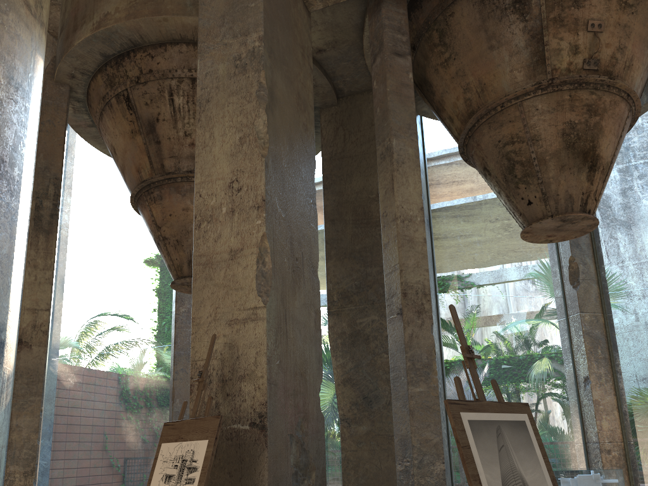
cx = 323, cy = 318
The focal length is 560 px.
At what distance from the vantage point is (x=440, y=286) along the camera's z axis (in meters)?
42.9

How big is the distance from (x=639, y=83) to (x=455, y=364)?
35749 mm

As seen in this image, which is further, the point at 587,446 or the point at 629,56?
the point at 587,446

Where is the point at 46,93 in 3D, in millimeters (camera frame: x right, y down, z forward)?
(-3737, -3020, 7489)

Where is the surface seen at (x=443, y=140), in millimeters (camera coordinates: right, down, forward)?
(4778, -7093, 22157)

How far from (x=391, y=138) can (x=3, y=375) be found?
794cm

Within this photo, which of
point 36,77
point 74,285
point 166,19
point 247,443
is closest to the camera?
point 247,443

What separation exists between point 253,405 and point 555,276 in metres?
36.9

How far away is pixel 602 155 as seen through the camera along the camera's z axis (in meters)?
5.91

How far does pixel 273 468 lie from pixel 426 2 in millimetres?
5378

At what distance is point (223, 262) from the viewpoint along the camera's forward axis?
416cm

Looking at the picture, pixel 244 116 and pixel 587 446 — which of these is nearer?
pixel 244 116

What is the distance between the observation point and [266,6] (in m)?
4.63

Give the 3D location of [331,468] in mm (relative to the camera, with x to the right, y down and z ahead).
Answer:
(494, 9389, 34718)

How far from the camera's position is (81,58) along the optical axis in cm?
715

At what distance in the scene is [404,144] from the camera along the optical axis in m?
5.51

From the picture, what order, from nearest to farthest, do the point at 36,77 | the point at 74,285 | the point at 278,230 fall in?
the point at 278,230, the point at 36,77, the point at 74,285

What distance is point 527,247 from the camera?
47.0m

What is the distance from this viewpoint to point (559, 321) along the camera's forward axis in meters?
36.7

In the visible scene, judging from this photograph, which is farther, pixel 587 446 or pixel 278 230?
pixel 587 446

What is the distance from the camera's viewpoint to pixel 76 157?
24606 mm

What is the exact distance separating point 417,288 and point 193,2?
176 inches

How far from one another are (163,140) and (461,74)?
3.77 metres
